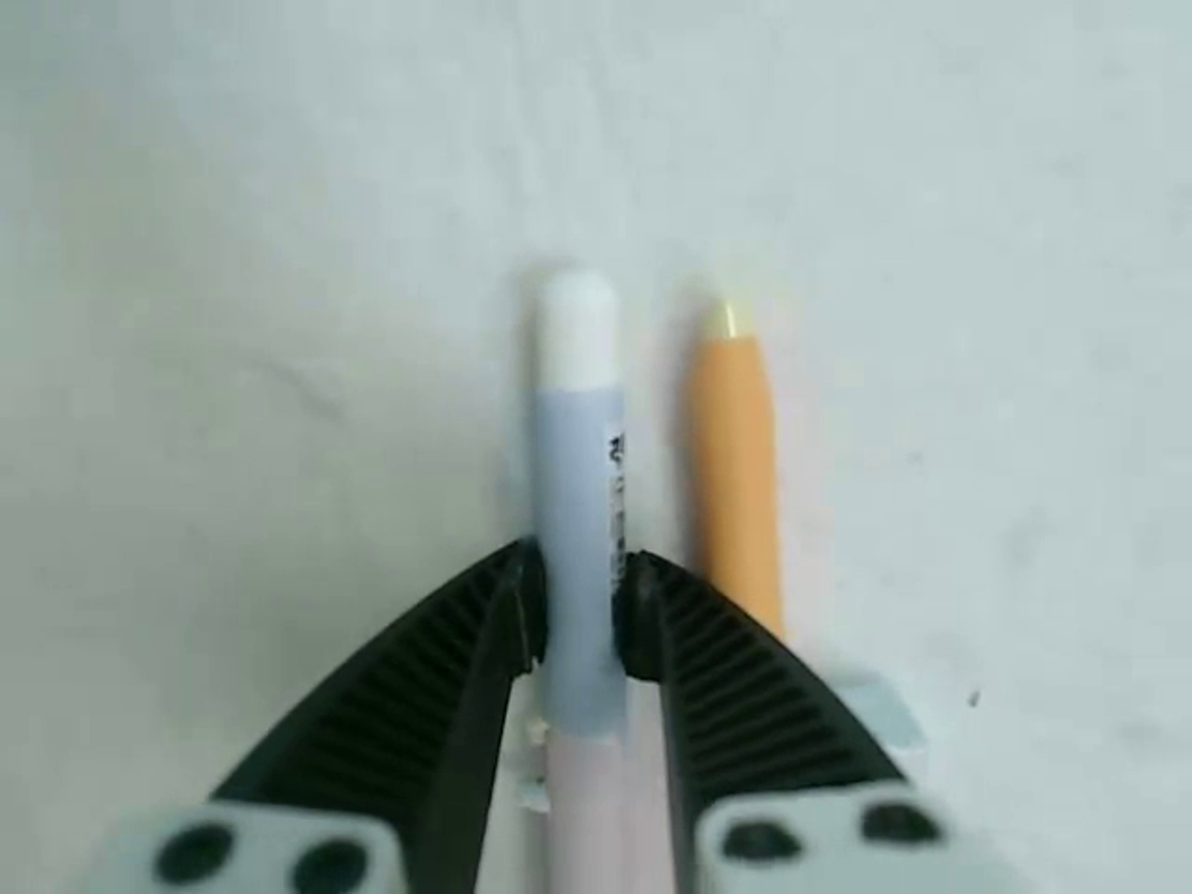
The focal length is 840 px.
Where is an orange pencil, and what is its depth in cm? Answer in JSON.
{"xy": [738, 485], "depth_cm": 12.8}
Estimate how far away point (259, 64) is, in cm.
12.3
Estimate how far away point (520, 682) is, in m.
0.14
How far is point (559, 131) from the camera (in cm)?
12.3
